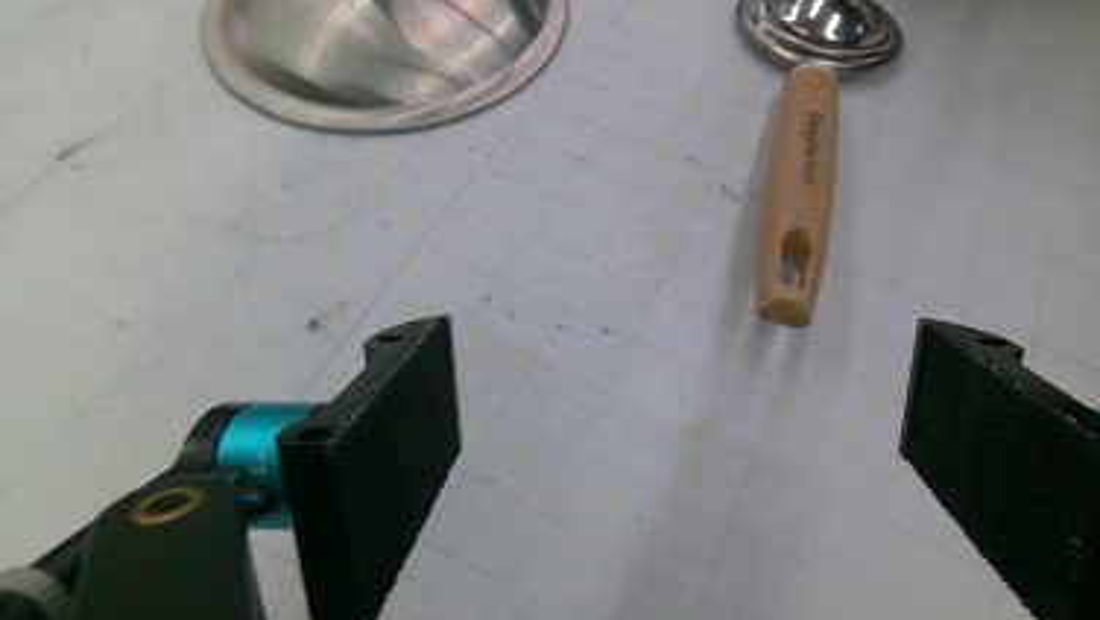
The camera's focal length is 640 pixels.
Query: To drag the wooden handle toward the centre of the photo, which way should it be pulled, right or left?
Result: Left.
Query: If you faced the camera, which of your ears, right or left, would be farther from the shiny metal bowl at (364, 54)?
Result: Left.
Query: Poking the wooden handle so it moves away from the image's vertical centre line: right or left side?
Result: Left.
